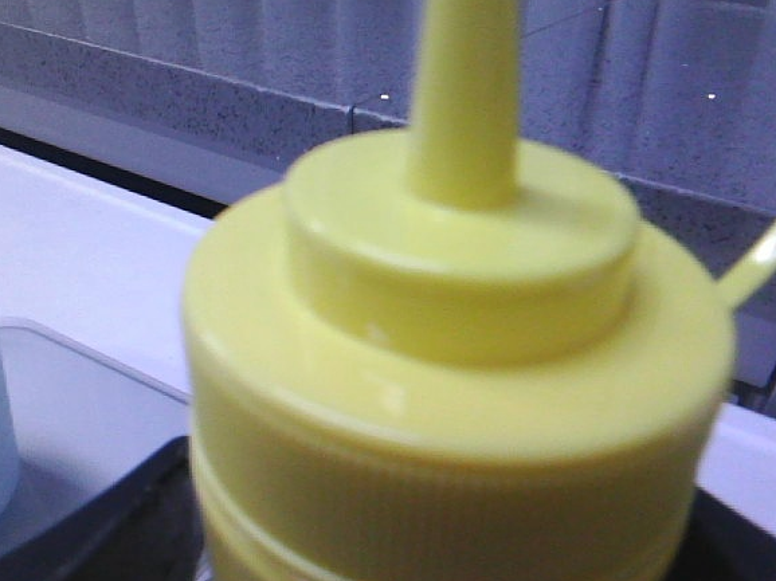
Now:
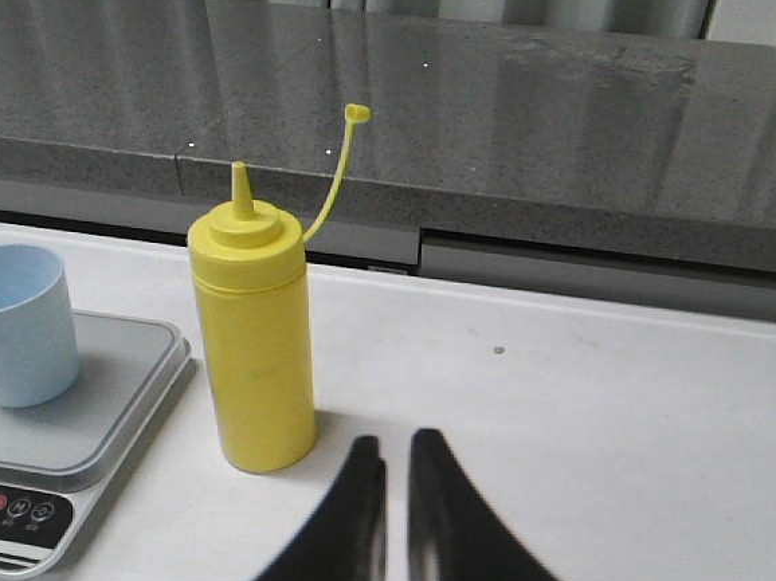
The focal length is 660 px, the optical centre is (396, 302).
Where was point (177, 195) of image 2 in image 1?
hidden
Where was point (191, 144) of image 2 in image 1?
[384, 95]
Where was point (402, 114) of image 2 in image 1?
[758, 104]
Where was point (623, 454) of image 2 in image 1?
out of view
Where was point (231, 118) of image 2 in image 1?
hidden
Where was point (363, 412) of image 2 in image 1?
out of view
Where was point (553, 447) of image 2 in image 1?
out of view
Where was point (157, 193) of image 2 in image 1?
hidden
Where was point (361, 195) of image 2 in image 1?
[695, 228]
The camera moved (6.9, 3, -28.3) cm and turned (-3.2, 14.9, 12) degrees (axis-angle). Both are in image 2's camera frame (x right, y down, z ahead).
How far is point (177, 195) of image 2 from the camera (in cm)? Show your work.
Match in image 1: hidden, so can't triangulate
Estimated depth ≈ 61.3 cm
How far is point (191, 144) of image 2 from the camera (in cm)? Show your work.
Match in image 1: (384, 95)
Lens distortion: small
Corrected for the turn = (384, 95) rotated by (3.2, -14.9, -12) degrees = (156, 69)
Disparity in y = 69 - 144 = -75 px
Pixels from centre = 69 - 302 = -233 px
Depth = (focal length * move down - pixels from centre * move ahead) / disparity = (660 * 3 - (-233) * (-28.3)) / (-75) = (1980 - 6593.9) / (-75) = -4613.9 / (-75) = 61.5 cm
